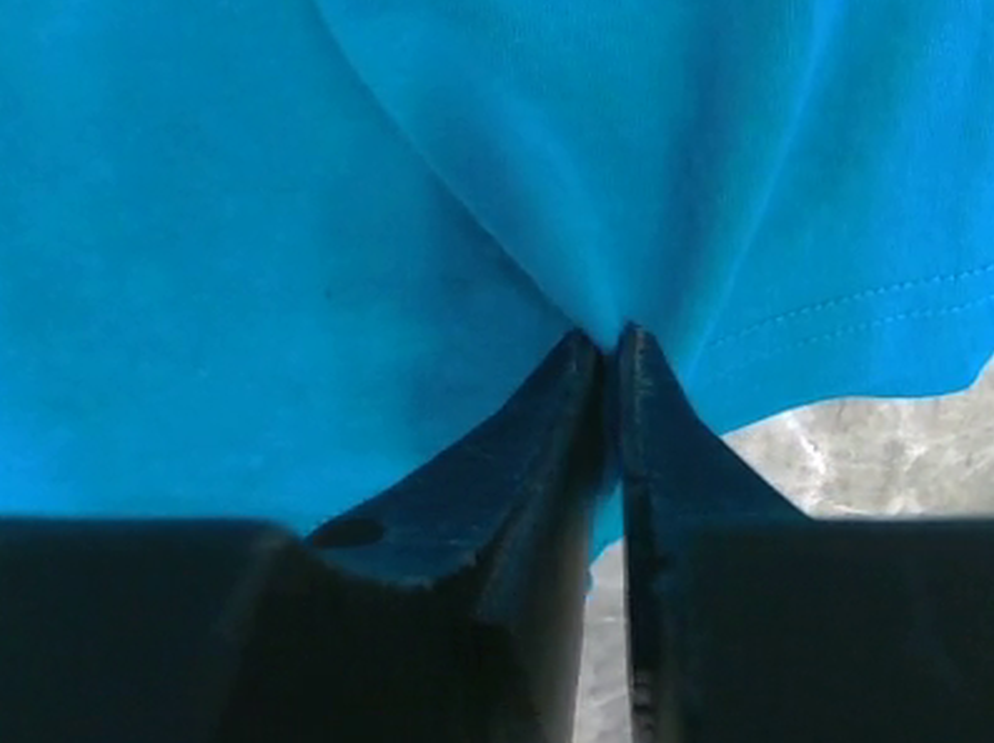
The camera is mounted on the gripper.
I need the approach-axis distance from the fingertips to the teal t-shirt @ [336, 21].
18 mm

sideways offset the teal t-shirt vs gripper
33 mm left

